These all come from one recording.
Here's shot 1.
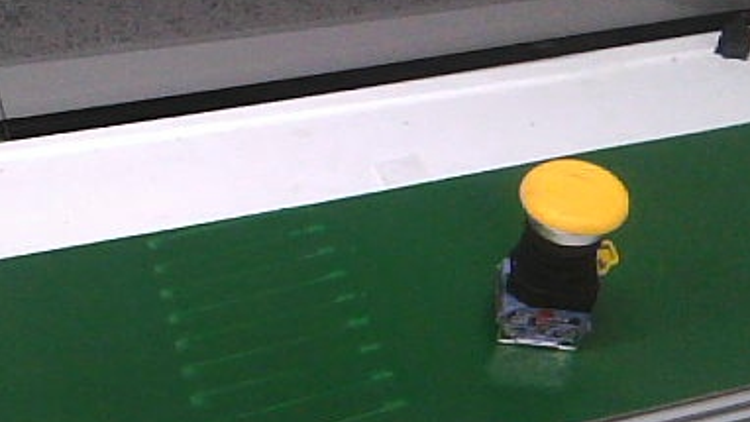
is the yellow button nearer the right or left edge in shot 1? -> right
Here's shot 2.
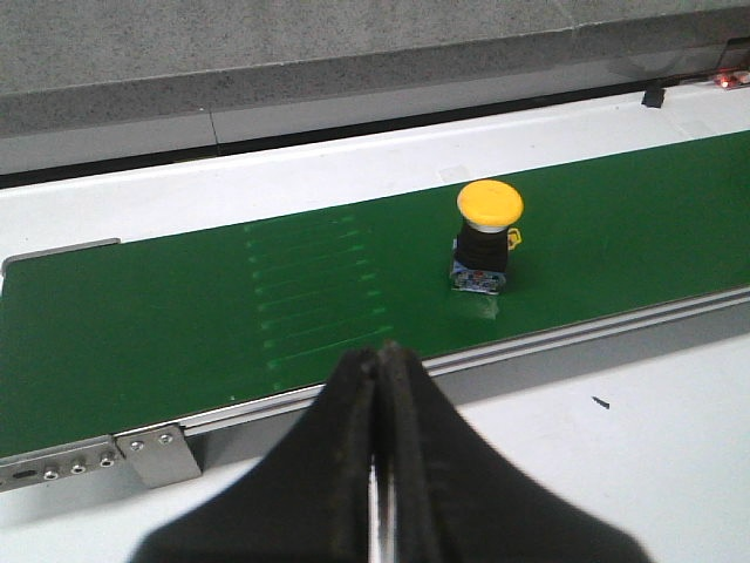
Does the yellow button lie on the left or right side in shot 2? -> right
